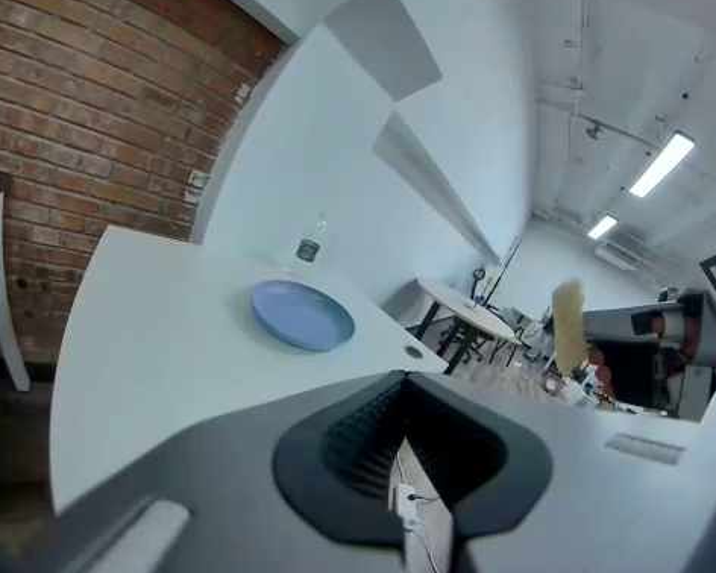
Measured from the camera, the surface at (390, 81) is 0.6 m away.
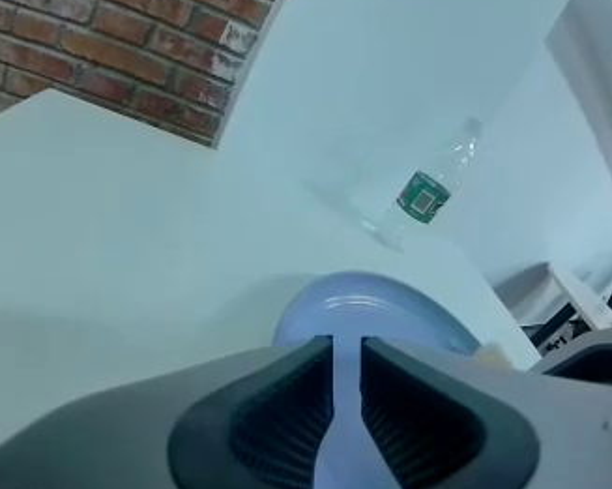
Measured from the camera, the surface at (545, 190) is 0.9 m away.
